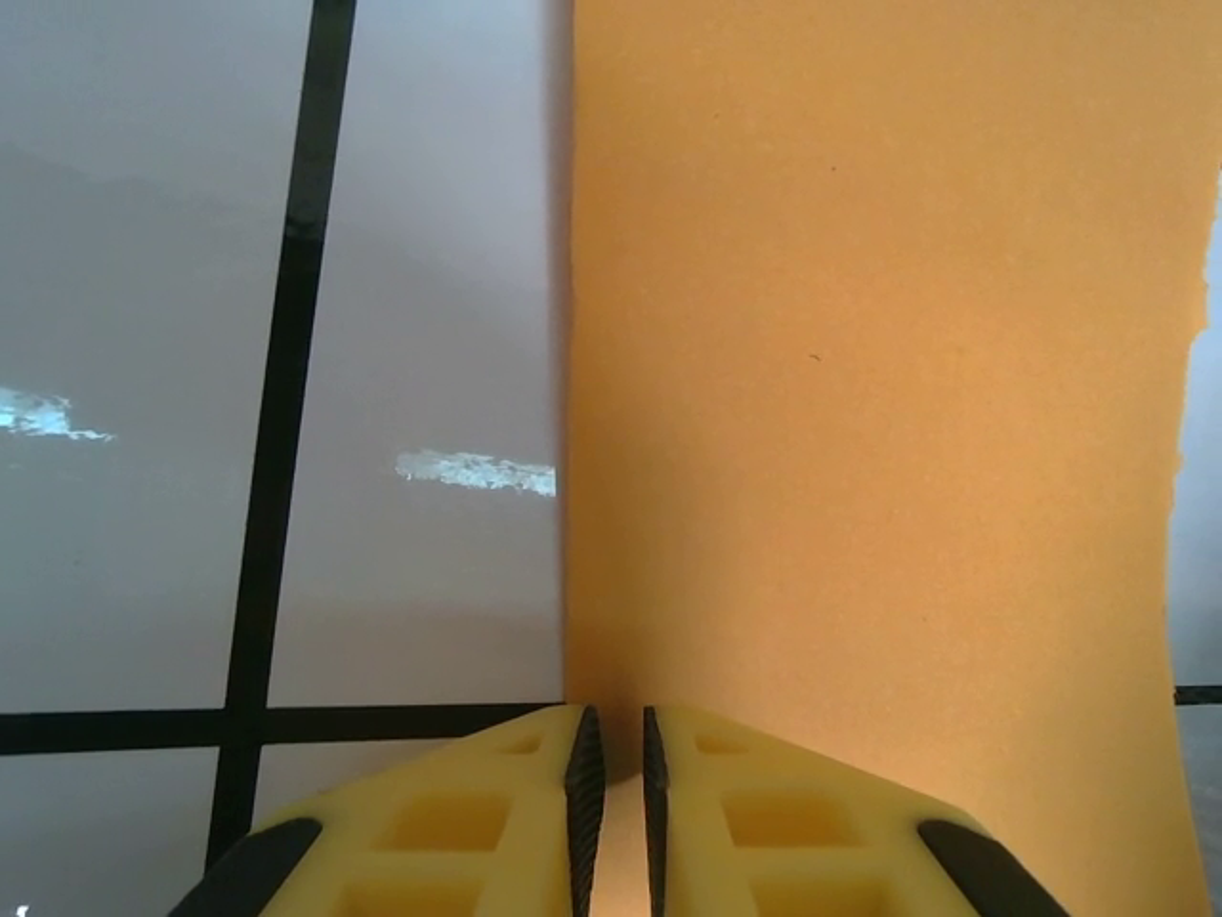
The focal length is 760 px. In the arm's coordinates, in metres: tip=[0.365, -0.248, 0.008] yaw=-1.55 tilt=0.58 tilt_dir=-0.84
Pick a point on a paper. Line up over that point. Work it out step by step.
Paper: pixel (879, 383)
Where the gripper would land: (618, 738)
Gap right in the picture ≈ 0.037 m
Gap up in the picture ≈ 0.044 m
Picture right, in the arm's axes = (cos(yaw), sin(yaw)) = (cos(-1.55), sin(-1.55)) = (0.021, -1.000)
Picture up, in the arm's axes = (-sin(yaw), cos(yaw)) = (1.000, 0.021)
Move = gap right × picture right + gap up × picture up = 0.037 × (0.021, -1.000) + 0.044 × (1.000, 0.021) = (0.045, -0.036) m
New position = tip + move = (0.365, -0.248) + (0.045, -0.036) = (0.410, -0.284) m
Distance to move = √(0.045² + (-0.036)²) = 0.058 m
Lined up already (within 0.02 m)? 0.058 ≥ 0.02, so no
